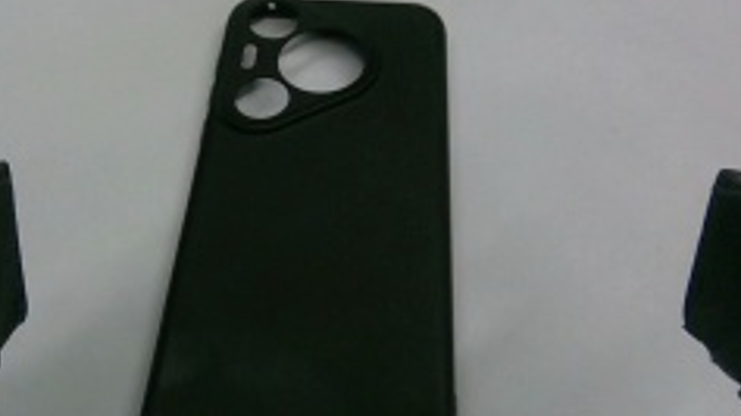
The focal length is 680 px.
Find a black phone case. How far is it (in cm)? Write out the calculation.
Location: (317, 261)
Opposite edges: (182, 230), (452, 260)
Span in the image = sqrt((452 - 182)^2 + (260 - 230)^2) = 272 px
Actual span: about 7.7 cm
Distance = focal length * actual span / span in the image = 680 * 7.7 / 272 = 19.2 cm
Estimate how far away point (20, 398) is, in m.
0.180
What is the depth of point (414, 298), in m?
0.182
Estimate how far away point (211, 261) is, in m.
0.190
